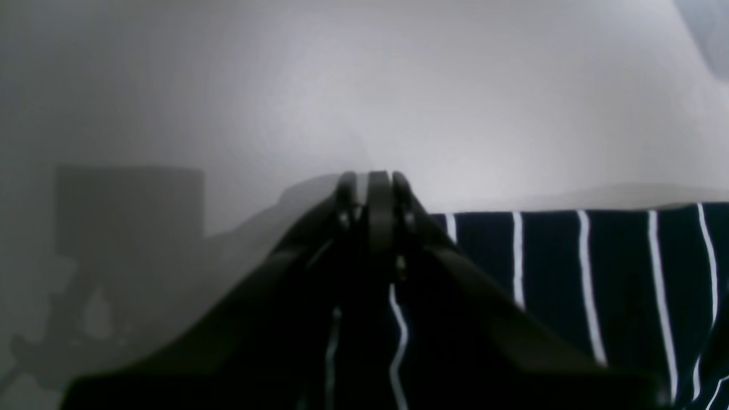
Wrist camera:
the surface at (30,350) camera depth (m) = 0.101
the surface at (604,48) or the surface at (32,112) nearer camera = surface at (32,112)
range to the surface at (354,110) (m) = 0.116
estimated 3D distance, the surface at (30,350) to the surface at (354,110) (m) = 0.138
